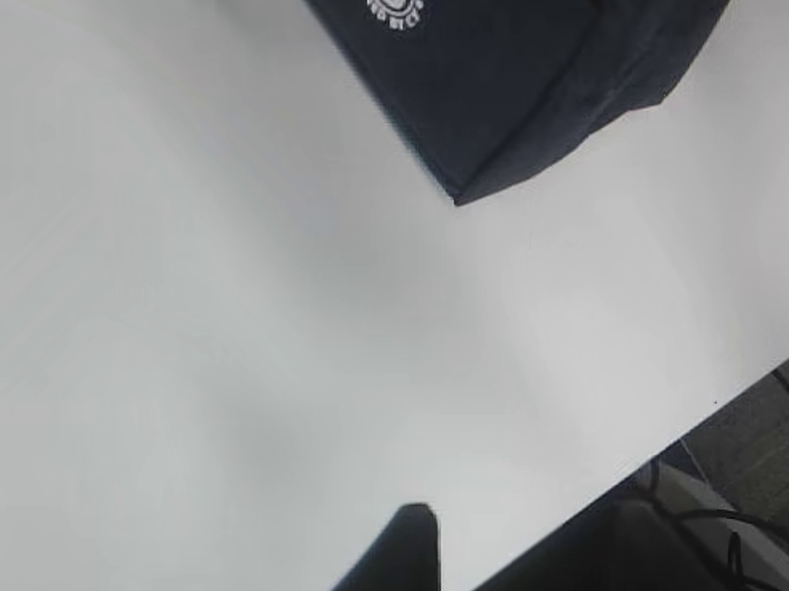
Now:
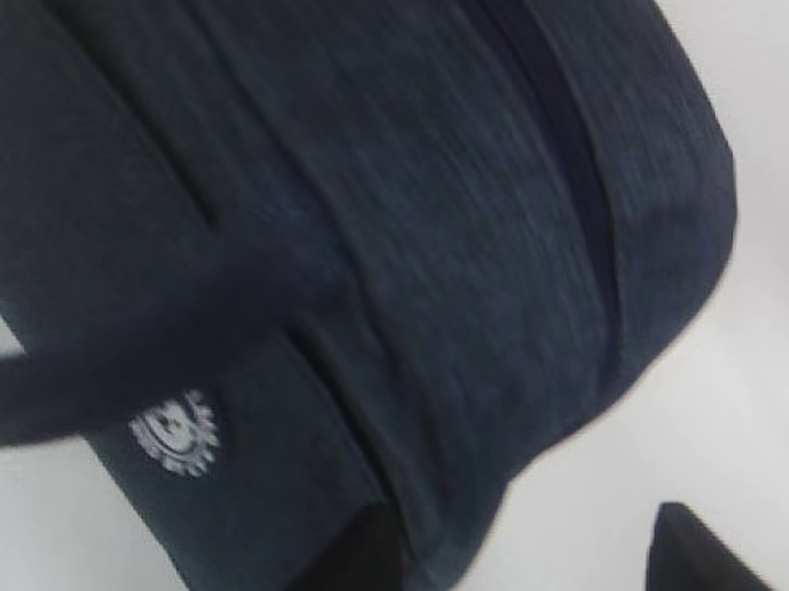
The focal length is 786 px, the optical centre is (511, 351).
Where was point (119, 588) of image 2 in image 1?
[362, 231]
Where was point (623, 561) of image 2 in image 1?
[745, 236]
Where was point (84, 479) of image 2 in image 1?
[329, 149]
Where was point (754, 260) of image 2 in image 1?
out of view
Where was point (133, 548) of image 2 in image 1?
[369, 203]
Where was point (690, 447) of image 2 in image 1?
out of view
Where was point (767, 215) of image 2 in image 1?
out of view
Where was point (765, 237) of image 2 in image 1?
out of view
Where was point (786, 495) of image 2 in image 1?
out of view
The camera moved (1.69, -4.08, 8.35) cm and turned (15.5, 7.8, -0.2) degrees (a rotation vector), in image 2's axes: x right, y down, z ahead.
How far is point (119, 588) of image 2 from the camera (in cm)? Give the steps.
Same point in image 1: (362, 231)
Lens distortion: small
Without the rotation = (362, 231) rotated by (-15.5, -7.8, 0.2) degrees = (248, 444)
Parallax in y = 444 − 588 = -144 px
Pixels from centre = 444 − 351 = 93 px
Depth = (focal length × move down − pixels from centre × move ahead) / parallax = (786 × (-4.08) − 93 × 8.35) / (-144) = (-3206.88 − 776.55) / (-144) = -3983.43 / (-144) = 27.7 cm
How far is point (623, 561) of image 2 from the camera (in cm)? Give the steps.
Same point in image 1: (745, 236)
Lens distortion: small
Without the rotation = (745, 236) rotated by (-15.5, -7.8, 0.2) degrees = (631, 451)
Parallax in y = 451 − 561 = -110 px
Pixels from centre = 451 − 351 = 100 px
Depth = (focal length × move down − pixels from centre × move ahead) / parallax = (786 × (-4.08) − 100 × 8.35) / (-110) = (-3206.88 − 835) / (-110) = -4041.88 / (-110) = 36.7 cm
